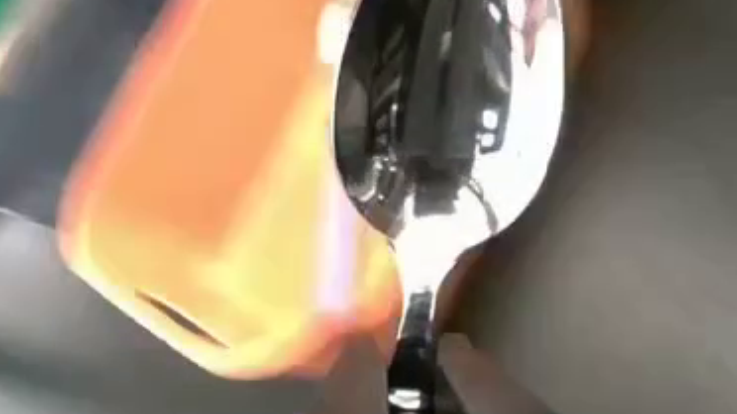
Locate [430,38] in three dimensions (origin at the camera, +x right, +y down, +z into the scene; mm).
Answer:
(10, -26, 103)

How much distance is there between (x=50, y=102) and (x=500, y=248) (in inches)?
12.19

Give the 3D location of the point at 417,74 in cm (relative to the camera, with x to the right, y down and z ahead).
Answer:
(0.8, -2.1, 10.3)

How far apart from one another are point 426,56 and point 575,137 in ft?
0.534

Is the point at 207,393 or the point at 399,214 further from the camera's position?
the point at 207,393

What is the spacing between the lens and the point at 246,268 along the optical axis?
30.8 centimetres

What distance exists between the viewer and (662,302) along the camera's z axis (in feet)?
0.686

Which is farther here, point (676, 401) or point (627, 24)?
point (627, 24)

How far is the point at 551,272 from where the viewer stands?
0.765 ft

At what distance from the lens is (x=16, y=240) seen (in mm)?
450

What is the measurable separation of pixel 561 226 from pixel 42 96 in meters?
0.334

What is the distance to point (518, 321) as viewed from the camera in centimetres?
23.2

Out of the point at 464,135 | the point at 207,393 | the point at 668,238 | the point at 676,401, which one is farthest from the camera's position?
the point at 207,393

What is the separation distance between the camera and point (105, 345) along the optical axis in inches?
13.82

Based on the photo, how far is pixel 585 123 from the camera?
0.250 m

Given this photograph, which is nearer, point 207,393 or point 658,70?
point 658,70

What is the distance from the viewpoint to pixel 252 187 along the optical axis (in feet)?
1.055

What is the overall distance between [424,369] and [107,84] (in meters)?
0.403

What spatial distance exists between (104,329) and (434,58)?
315 millimetres

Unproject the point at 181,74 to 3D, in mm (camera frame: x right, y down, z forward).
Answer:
(-83, -58, 290)

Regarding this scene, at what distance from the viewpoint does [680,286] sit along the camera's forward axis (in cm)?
20.8

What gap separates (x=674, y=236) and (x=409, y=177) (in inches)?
5.87

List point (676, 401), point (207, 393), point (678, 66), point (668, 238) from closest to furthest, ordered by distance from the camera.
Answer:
point (676, 401), point (668, 238), point (678, 66), point (207, 393)
